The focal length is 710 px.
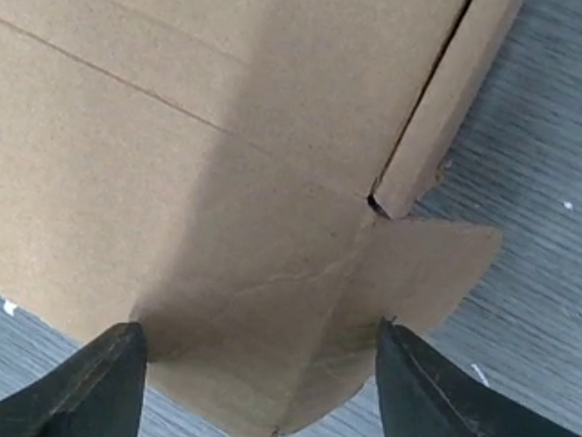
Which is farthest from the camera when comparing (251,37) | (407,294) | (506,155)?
(506,155)

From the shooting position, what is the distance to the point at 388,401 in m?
0.136

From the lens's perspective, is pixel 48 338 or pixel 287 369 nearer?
pixel 287 369

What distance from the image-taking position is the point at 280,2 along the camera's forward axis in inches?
4.62

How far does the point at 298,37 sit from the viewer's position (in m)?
0.118

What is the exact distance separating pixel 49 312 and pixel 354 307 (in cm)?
6.6

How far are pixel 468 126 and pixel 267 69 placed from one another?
7.3 cm

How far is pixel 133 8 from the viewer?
12.6 cm

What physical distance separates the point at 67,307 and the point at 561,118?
12.0 cm

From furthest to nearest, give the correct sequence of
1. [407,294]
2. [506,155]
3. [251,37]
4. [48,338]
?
[48,338] > [506,155] > [407,294] > [251,37]

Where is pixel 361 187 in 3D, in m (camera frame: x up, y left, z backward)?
(0.005, -0.012, -0.121)

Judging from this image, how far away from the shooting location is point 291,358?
13.5 cm

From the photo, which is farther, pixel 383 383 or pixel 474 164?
pixel 474 164

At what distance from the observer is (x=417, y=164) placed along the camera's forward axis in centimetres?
11.8

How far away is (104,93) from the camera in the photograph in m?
0.131

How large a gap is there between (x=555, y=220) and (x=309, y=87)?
0.280 feet

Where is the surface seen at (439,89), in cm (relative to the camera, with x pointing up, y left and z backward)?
(2.0, -2.3, -11.4)

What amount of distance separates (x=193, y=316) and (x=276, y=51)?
53mm

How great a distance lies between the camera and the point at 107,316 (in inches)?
5.71

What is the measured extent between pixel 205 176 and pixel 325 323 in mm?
35

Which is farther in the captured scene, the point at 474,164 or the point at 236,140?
the point at 474,164

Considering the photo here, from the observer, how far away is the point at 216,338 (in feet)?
0.453

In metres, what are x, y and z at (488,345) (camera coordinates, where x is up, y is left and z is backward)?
(-0.033, -0.051, -0.186)
